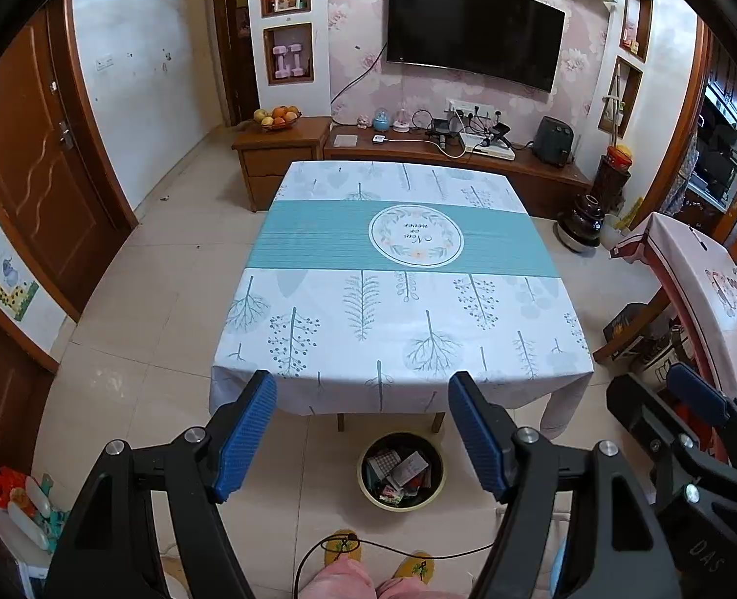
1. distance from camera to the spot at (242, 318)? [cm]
50.1 centimeters
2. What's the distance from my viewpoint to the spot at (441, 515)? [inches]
32.4 inches
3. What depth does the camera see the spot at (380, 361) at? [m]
0.465 meters
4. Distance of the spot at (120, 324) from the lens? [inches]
48.1 inches
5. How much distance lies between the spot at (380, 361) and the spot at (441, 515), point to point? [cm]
78.2 centimeters
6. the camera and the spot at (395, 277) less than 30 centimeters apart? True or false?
false
